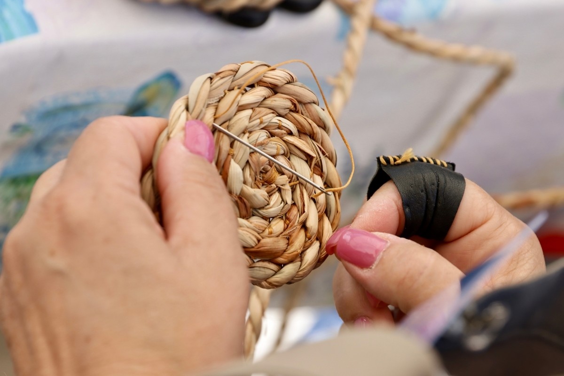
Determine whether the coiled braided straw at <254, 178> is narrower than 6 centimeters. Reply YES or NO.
NO.
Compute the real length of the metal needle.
5.4 centimeters.
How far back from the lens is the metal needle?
32.2 centimeters.
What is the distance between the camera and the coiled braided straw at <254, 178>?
32.9 centimeters.
